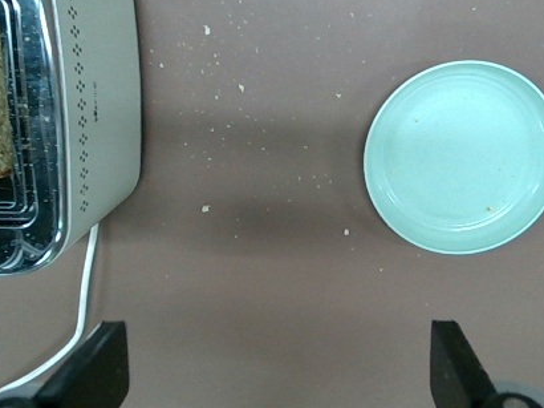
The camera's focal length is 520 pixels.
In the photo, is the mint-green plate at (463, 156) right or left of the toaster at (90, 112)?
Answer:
right
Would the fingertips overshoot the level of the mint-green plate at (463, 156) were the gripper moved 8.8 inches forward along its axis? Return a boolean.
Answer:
false
